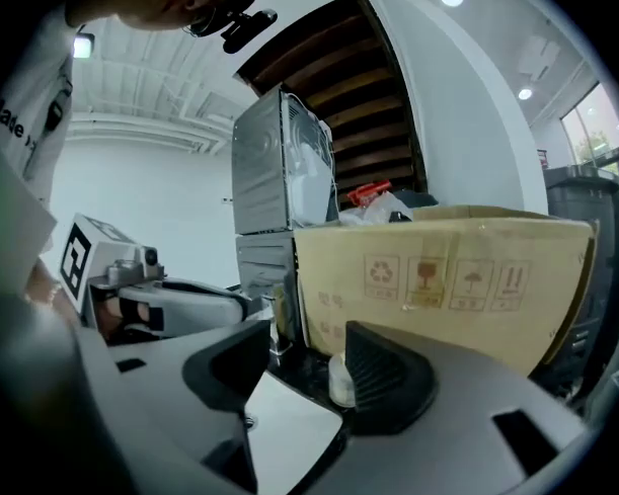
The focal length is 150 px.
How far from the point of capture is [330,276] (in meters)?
0.265

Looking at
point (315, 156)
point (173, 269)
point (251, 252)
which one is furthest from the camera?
point (173, 269)

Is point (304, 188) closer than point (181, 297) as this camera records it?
No

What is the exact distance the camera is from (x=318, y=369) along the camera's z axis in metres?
0.275

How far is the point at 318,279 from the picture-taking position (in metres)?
0.286

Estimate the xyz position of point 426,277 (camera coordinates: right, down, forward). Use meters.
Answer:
(0.151, 0.039, 0.170)

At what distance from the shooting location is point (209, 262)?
2.028 m

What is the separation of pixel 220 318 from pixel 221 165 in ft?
9.250

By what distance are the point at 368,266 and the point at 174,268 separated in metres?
2.358

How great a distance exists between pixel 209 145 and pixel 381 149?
2.307 m

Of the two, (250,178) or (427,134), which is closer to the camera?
(250,178)

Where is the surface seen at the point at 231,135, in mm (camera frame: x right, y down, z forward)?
(-1078, -1561, 1720)

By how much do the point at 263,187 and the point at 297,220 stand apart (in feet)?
0.823

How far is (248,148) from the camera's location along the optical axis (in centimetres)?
78.1

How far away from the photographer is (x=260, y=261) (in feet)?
2.682

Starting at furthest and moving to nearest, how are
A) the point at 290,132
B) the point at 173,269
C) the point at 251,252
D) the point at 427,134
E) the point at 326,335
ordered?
the point at 173,269, the point at 427,134, the point at 251,252, the point at 290,132, the point at 326,335

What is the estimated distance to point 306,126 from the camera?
77.5 centimetres

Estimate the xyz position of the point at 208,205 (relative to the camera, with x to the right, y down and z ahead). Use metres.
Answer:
(-1.518, -0.626, 2.025)

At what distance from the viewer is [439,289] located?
16.1 cm

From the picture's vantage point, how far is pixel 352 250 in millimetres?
228

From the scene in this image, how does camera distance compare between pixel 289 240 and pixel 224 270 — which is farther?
pixel 224 270

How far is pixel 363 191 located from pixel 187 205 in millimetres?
2337

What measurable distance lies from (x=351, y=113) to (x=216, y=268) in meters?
2.607
